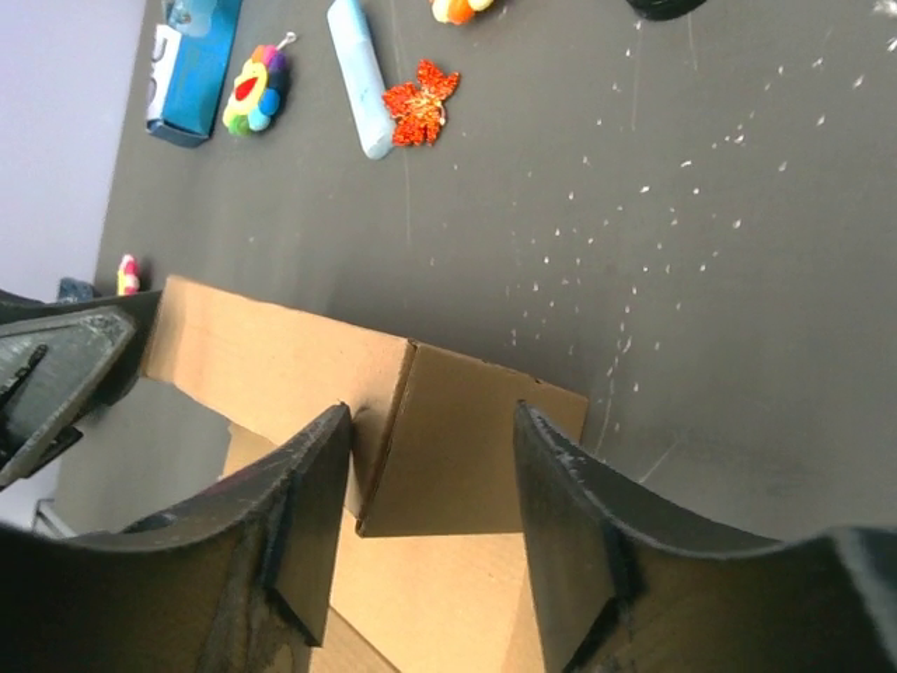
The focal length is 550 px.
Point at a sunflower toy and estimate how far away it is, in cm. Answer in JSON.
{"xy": [259, 84], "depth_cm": 39.9}
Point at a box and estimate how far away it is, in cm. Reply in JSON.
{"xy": [191, 48], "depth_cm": 47.2}
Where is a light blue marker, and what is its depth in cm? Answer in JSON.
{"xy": [346, 21], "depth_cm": 32.7}
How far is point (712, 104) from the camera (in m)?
0.187
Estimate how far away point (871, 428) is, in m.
0.145
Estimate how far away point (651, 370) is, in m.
0.188
